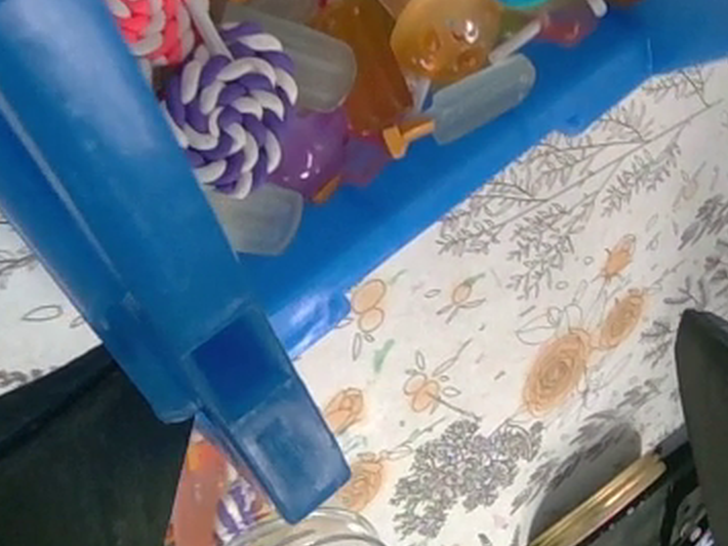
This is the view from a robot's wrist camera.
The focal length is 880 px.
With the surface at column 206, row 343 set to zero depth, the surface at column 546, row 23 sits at 0.092 m.
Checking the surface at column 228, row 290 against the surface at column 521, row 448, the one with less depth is the surface at column 228, row 290.
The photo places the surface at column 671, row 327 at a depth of 0.423 m.
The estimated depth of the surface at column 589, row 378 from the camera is 0.396 m.
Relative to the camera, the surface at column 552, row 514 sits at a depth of 0.435 m.
